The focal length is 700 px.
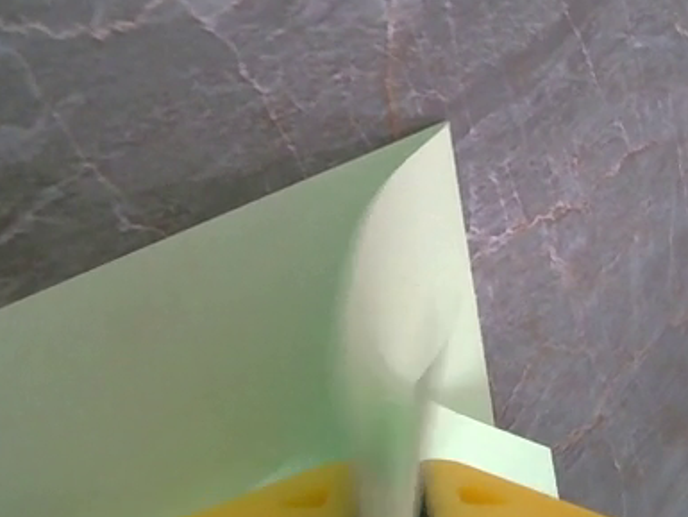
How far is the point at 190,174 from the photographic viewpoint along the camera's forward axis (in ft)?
0.28

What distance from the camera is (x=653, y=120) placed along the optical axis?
6.07 inches

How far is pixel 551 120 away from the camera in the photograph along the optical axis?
130 mm

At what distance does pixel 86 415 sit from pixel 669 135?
139 millimetres

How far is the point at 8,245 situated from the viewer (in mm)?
74

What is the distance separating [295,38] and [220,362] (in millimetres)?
43

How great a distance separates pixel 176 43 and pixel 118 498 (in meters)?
0.06

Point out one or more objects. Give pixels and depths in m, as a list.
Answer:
- paper plane (142,390): 0.087 m

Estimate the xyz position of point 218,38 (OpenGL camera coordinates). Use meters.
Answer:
(-0.015, 0.027, -0.084)

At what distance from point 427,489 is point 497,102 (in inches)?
2.64

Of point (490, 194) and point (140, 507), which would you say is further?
point (490, 194)

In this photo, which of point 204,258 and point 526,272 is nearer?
point 204,258

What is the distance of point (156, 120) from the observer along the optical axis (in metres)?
0.08

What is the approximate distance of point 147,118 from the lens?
81 mm

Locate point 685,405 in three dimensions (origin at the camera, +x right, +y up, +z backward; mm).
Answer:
(96, -41, -195)

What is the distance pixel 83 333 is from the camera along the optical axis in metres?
0.08

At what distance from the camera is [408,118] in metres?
0.11

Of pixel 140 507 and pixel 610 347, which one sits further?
pixel 610 347
